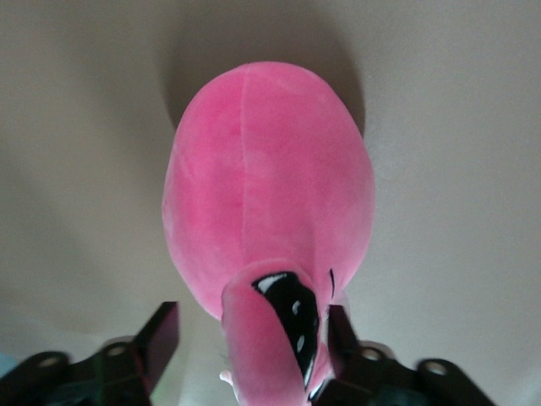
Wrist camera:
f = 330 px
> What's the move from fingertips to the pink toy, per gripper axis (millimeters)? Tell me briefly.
You'd move 8 mm to the right, 62 mm up and 15 mm back.
